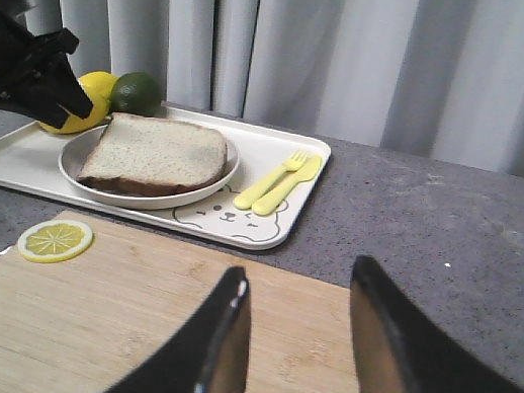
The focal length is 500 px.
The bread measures 0.138 meters across.
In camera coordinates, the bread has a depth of 0.531 meters.
